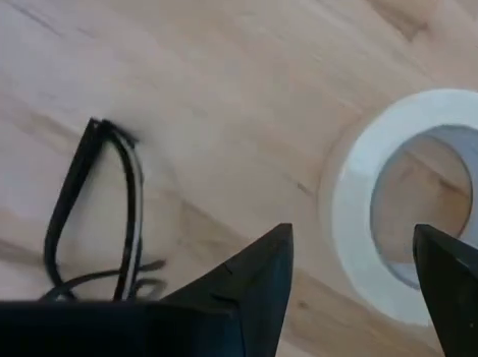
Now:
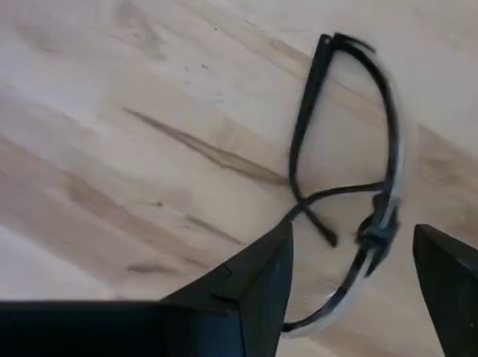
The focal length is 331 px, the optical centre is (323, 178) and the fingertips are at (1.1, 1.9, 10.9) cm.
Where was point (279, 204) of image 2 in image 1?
[37, 288]
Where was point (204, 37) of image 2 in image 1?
out of view
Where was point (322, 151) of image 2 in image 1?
[89, 233]
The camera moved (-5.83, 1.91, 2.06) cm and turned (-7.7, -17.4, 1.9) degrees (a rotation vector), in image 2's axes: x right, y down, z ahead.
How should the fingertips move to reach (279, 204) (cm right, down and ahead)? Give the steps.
Same point in image 1: (37, 288)
Lens distortion: small
With the camera's turn undone = (37, 288) rotated by (7.7, 17.4, -1.9) degrees = (187, 232)
Disparity in x = 187 - 279 = -92 px
Pixels from centre = 187 - 323 = -136 px
Depth = (focal length * move right - pixels from centre * move ahead) / disparity = (331 * (-5.83) - (-136) * 2.06) / (-92) = (-1929.73 - (-280.16)) / (-92) = -1649.57 / (-92) = 17.9 cm
Right of the camera = (x - centre x) * depth / focal length = (279 - 323) * 17.9 / 331 = -2.4 cm
Down from the camera = (y - centre y) * depth / focal length = (204 - 178) * 17.9 / 331 = 1.4 cm
From the fingertips = (right, down, depth) - fingertips = (-2.4, 1.4, 17.9) - (1.1, 1.9, 10.9) = (-3.5, -0.5, 7.0) cm
If I closed now, would that point be between the fingertips? no
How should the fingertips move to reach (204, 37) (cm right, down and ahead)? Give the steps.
Same point in image 1: out of view, so can't triangulate
Estimated depth: about 16.1 cm
Right of the camera: about -5.9 cm
Down from the camera: about -7.0 cm
From the fingertips = (right, down, depth) - fingertips = (-5.9, -7.0, 16.1) - (1.1, 1.9, 10.9) = (-7.0, -8.9, 5.2) cm
If I closed now, would that point be between the fingertips? no
